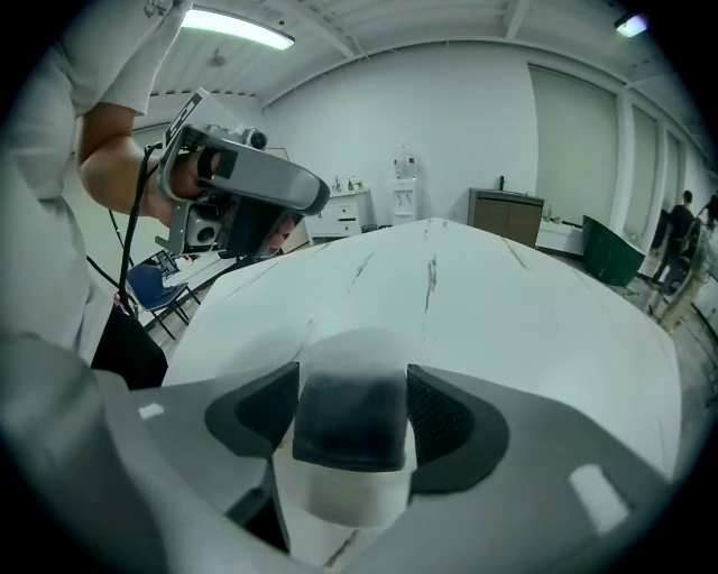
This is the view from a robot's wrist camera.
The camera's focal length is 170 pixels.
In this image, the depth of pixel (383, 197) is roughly 8.0 ft.
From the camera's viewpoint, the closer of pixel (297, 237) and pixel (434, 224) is pixel (434, 224).
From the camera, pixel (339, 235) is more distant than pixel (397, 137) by 2.9 ft.
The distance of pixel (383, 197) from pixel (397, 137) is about 3.0 ft.
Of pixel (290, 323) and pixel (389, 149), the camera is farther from pixel (389, 149).
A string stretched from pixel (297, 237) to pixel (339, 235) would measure 3.1 ft.
